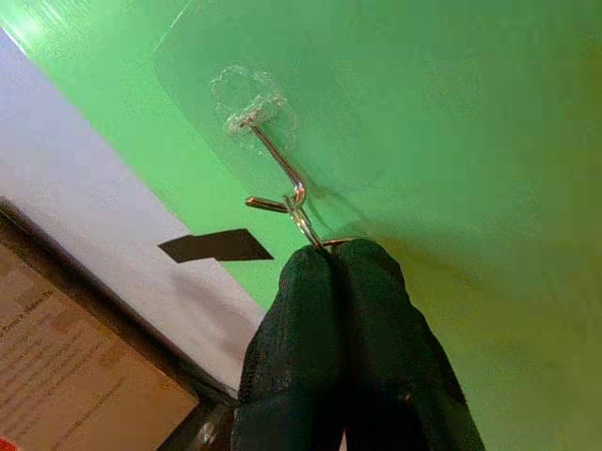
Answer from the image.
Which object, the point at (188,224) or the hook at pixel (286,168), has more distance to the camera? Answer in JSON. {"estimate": "point at (188,224)"}
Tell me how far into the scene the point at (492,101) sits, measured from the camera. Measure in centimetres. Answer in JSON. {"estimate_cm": 6.4}
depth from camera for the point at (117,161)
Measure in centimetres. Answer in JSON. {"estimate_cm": 17.9}
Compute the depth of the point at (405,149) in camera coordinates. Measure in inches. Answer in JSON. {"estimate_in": 3.1}
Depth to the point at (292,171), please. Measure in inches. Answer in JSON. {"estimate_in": 4.1}
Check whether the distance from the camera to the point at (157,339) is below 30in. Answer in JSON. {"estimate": true}
